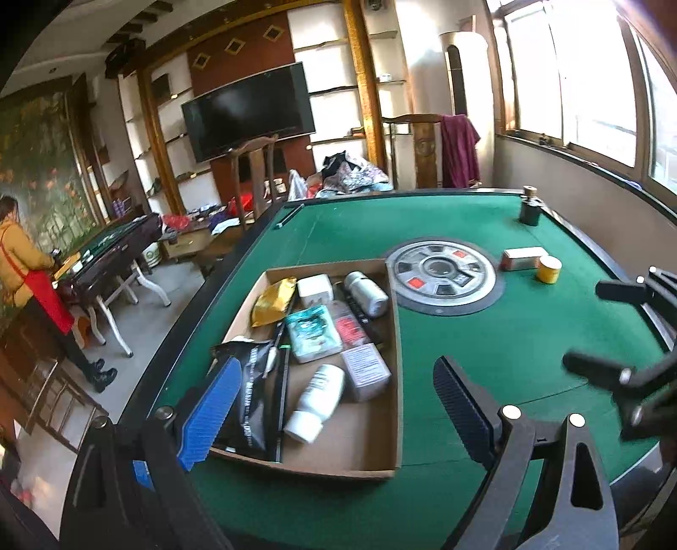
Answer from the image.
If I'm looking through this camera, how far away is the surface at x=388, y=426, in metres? 0.22
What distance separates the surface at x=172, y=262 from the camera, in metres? 2.47
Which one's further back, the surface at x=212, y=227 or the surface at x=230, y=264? surface at x=212, y=227
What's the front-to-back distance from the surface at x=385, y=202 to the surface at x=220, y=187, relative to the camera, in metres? 1.67
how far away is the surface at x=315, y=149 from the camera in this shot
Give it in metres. 2.16
